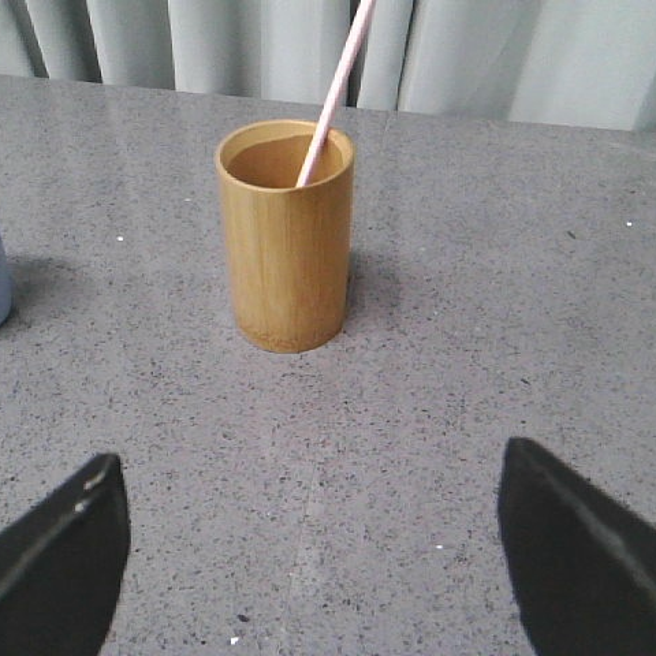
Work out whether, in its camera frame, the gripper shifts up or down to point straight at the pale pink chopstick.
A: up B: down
A
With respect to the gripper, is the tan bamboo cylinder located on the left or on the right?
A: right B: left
B
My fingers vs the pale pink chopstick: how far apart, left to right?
right: 1.3 centimetres
